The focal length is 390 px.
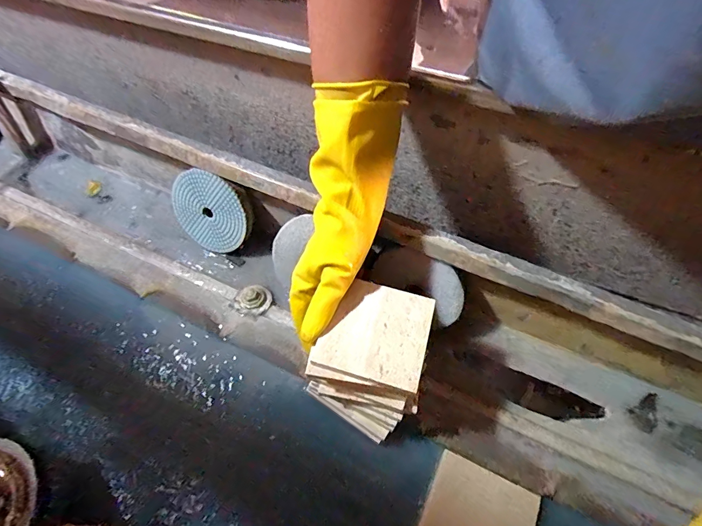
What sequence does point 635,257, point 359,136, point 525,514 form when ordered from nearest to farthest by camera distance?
point 359,136 < point 525,514 < point 635,257

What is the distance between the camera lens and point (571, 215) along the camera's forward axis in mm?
457

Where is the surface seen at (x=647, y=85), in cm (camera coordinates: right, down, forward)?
(15.6, -9.3, 20.5)

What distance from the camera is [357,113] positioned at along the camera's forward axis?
32.2 cm

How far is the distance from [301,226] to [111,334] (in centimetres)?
26.5

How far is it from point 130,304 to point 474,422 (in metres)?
0.439

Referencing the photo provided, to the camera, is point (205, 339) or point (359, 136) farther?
point (205, 339)

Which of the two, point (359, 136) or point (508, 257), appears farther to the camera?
point (508, 257)

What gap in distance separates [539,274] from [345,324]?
0.198 m

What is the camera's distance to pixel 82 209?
0.582 metres

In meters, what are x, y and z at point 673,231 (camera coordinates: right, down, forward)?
(0.348, -0.034, 0.420)

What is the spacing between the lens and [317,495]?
39.7 centimetres

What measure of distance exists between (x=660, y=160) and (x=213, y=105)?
0.532m

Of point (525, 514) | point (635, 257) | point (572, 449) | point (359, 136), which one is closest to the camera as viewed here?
point (359, 136)

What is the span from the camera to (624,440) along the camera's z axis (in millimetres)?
424

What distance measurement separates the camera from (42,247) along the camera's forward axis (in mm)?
525

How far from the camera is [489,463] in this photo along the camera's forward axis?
1.321 ft

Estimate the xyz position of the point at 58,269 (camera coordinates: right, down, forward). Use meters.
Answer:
(-0.382, 0.008, 0.508)

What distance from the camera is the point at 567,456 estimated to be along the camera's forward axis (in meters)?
0.409

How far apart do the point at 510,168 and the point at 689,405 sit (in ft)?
1.099

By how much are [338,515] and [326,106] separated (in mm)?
390

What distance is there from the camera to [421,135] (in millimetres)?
445

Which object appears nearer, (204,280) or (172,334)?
(172,334)
